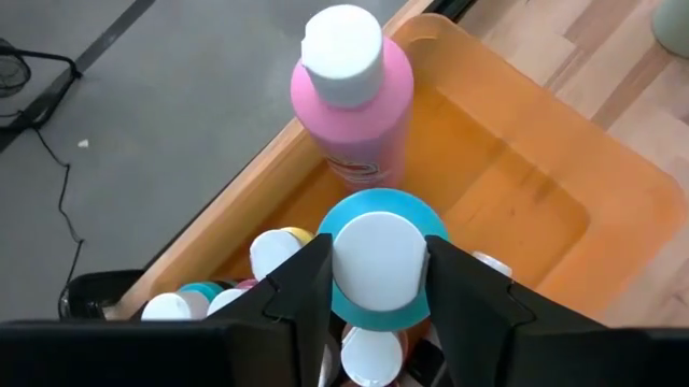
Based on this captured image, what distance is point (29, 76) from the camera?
1266 millimetres

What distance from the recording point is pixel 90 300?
25.3cm

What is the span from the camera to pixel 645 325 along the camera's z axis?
0.22m

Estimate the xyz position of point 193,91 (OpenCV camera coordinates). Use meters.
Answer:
(-0.569, -0.389, 1.286)

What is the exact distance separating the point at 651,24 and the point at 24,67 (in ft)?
5.51

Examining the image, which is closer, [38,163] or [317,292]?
[317,292]

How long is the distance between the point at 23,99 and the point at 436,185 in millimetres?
1786

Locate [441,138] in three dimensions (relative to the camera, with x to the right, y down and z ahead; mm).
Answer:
(72, -45, 264)

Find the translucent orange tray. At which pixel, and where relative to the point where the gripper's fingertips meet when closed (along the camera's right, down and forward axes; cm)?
(560, 194), offset (14.2, -2.1, 13.6)

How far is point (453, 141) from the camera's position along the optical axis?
10.35 inches

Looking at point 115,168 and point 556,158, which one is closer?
point 556,158

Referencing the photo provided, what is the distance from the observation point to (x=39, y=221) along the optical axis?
1.27 m

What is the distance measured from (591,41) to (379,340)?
0.28m

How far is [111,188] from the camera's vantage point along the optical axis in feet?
4.13

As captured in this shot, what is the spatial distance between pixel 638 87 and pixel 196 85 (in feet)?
4.38

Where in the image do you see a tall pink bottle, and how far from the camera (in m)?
(350, 97), 0.119 m

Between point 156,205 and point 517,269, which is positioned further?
point 156,205

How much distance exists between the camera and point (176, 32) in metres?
1.35

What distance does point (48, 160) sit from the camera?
4.322 ft

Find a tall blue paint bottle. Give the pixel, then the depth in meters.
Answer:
[376,263], 0.094 meters
